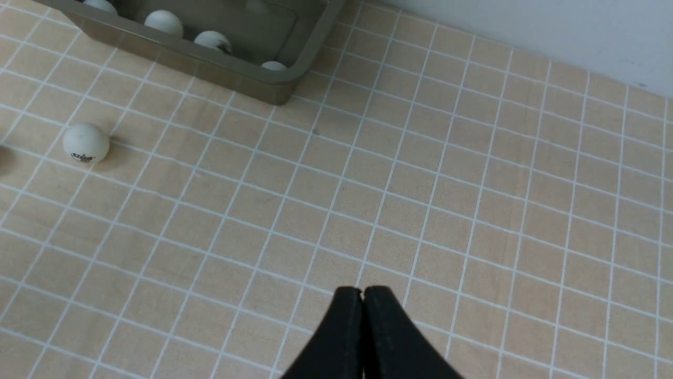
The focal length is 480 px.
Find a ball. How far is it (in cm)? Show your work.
Position in the image: (85, 138)
Edges: (86, 123), (86, 162)
Span in pixels = 162 − 123 = 39 px
Physical span ≈ 3.7 cm
Depth = focal length × physical span / span in pixels = 480 × 3.7 / 39 = 45.5 cm
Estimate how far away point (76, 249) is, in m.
0.447
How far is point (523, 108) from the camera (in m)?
0.552
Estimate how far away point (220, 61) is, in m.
0.436
